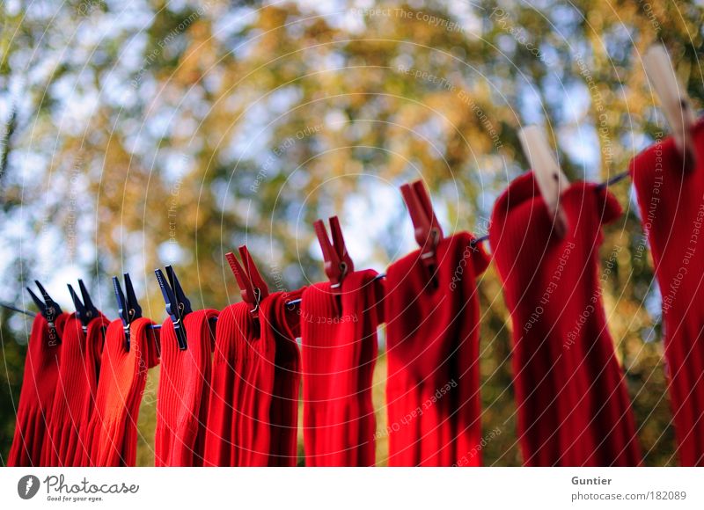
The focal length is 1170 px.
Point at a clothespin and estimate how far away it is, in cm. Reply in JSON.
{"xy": [671, 99], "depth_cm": 71.3}
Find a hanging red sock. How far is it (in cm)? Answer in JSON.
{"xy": [561, 328], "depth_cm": 72.6}
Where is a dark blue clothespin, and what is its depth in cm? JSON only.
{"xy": [174, 302], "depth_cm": 89.5}
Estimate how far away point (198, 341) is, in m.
0.873
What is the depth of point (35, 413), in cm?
95.5
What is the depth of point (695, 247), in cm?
71.0
